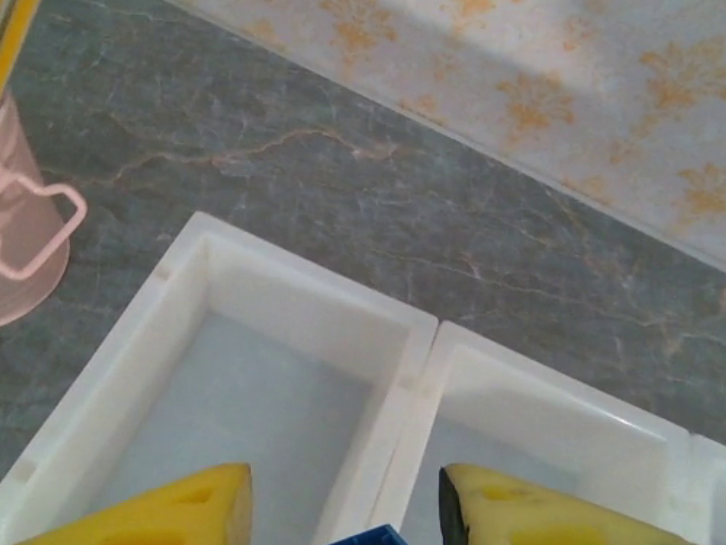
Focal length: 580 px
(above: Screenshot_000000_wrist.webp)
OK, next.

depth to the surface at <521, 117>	0.424 m
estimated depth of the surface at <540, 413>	0.267 m
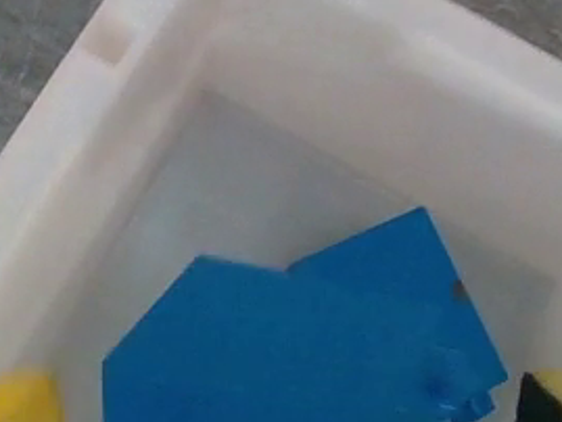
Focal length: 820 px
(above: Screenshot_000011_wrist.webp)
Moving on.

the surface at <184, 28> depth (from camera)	0.139 m
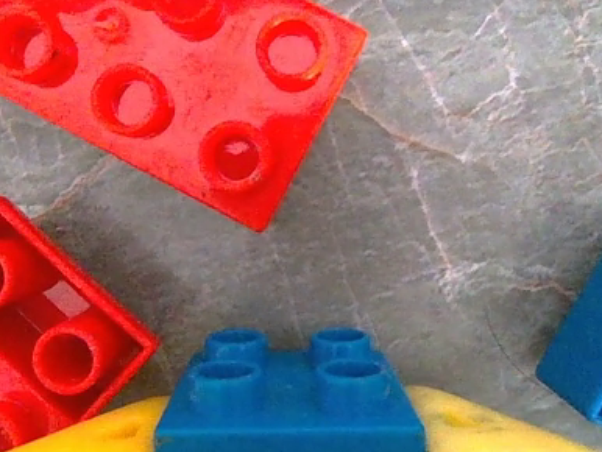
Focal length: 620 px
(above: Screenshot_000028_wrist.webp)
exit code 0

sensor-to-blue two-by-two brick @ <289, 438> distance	0.070 m
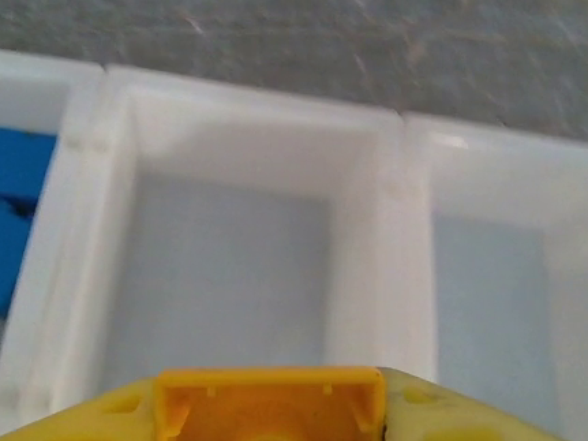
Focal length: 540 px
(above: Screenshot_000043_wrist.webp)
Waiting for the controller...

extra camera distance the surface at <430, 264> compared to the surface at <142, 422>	0.127 m
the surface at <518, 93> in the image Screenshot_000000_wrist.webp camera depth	0.410 m
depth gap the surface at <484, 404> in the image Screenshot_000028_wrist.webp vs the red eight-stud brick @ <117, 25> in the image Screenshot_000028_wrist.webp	0.024 m
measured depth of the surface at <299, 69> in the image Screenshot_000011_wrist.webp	0.161 m
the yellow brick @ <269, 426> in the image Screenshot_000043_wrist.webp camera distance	0.089 m
